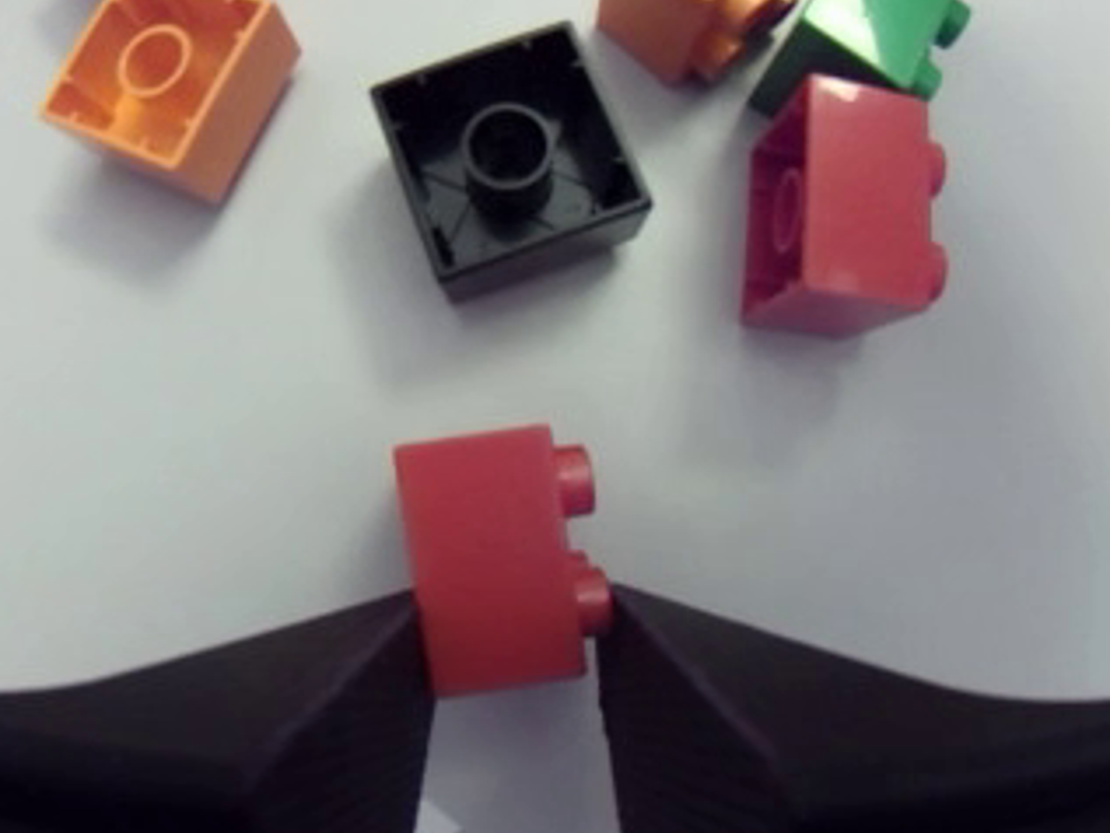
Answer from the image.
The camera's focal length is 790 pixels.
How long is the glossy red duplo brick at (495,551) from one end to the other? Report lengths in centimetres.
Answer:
About 3.1cm.
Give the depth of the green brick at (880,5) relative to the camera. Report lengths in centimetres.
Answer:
About 9.9cm.
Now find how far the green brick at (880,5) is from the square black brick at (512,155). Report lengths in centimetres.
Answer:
About 6.1cm.
